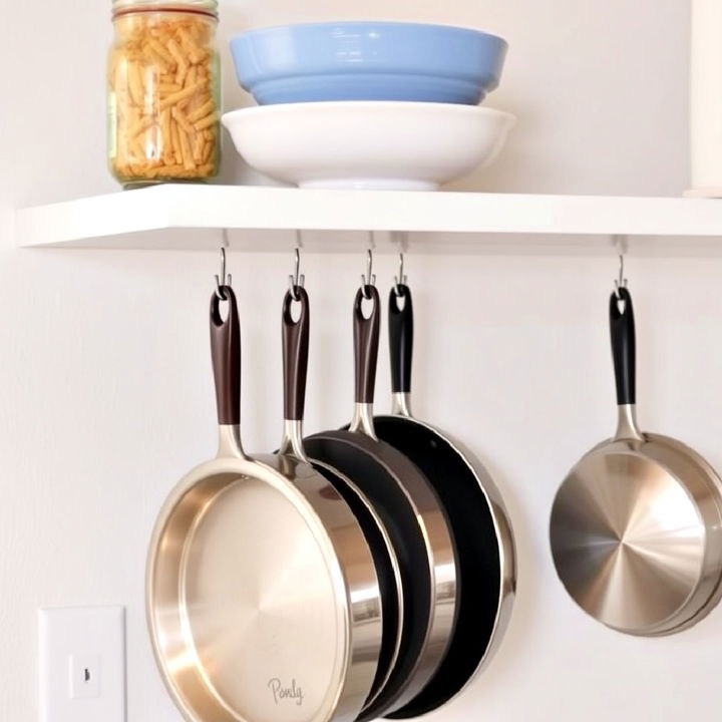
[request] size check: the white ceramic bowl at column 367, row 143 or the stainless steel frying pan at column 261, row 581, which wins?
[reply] stainless steel frying pan
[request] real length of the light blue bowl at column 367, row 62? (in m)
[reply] 0.23
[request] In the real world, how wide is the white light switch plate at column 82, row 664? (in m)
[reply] 0.08
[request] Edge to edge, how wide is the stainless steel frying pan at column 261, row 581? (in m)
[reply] 0.22
